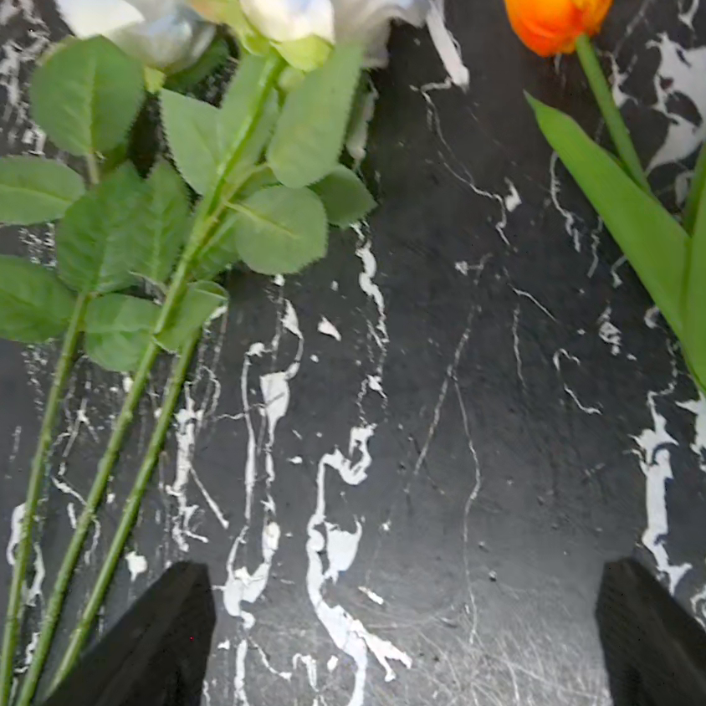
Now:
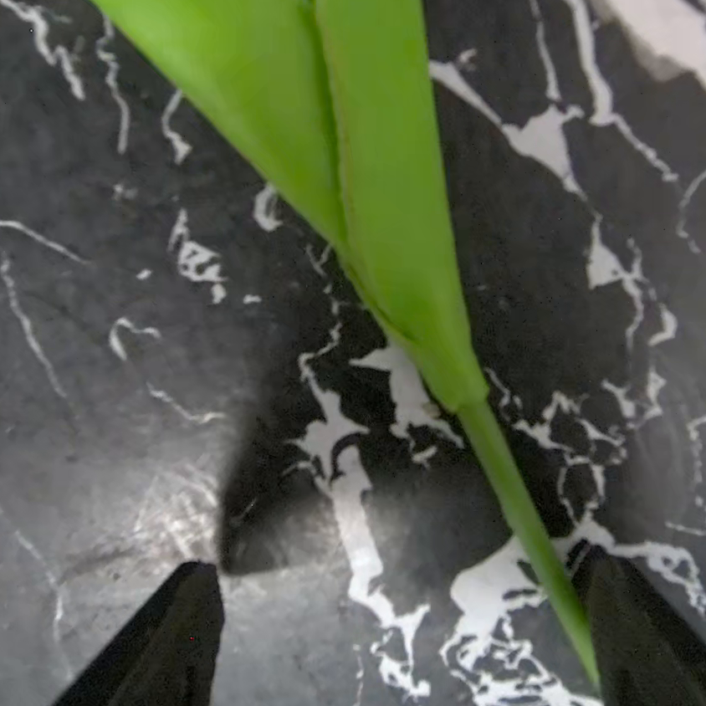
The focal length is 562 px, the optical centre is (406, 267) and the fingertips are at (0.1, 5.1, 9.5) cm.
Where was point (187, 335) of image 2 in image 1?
[593, 365]
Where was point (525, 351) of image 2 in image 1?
out of view
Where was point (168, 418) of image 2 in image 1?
[569, 404]
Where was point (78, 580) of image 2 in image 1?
[490, 478]
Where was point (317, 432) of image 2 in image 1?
[648, 436]
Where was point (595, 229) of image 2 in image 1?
out of view
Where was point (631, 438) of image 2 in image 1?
out of view
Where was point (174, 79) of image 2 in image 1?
[633, 252]
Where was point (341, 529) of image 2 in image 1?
[648, 497]
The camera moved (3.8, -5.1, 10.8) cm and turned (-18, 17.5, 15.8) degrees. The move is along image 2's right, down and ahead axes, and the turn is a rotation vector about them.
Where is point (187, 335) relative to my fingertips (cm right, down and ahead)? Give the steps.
Same point in image 1: (593, 365)
Lens distortion: small
Without the rotation = (593, 365) rotated by (18, -17.5, -15.8) degrees = (411, 158)
Disparity in x = 411 - 187 = 224 px
Pixels from centre = 411 - 406 = 5 px
Depth = (focal length * move right - pixels from centre * move ahead) / disparity = (562 * 3.8 - 5 * 10.8) / 224 = (2135.6 - 54) / 224 = 2081.6 / 224 = 9.3 cm
Right of the camera = (x - centre x) * depth / focal length = (187 - 406) * 9.3 / 562 = -3.6 cm
Down from the camera = (y - centre y) * depth / focal length = (335 - 267) * 9.3 / 562 = 1.1 cm
Offset = (right, down, depth) - fingertips = (-3.6, 1.1, 9.3) - (0.1, 5.1, 9.5) = (-3.7, -4.0, -0.2) cm
Between the fingers? no
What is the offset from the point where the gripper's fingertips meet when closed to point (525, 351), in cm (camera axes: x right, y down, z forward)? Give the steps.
Same point in image 1: out of view, so can't triangulate
Estimated depth ~ 9.1 cm
Right of the camera = (x - centre x) * depth / focal length = (525 - 406) * 9.1 / 562 = 1.9 cm
Down from the camera = (y - centre y) * depth / focal length = (351 - 267) * 9.1 / 562 = 1.4 cm
Offset = (right, down, depth) - fingertips = (1.9, 1.4, 9.1) - (0.1, 5.1, 9.5) = (1.8, -3.7, -0.4) cm
Between the fingers? no
